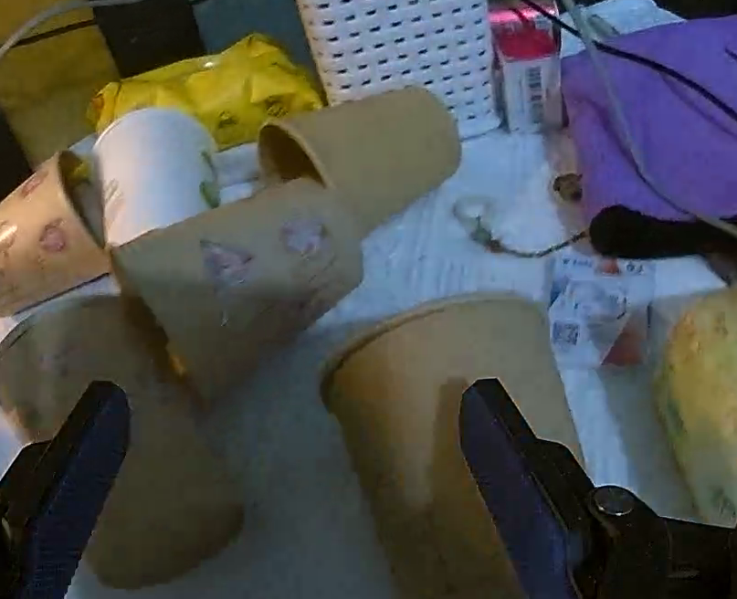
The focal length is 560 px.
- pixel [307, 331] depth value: 24 centimeters.
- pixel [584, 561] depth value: 7 centimeters.
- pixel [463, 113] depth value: 30 centimeters.
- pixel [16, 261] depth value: 24 centimeters.
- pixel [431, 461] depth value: 13 centimeters.
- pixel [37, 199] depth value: 23 centimeters.
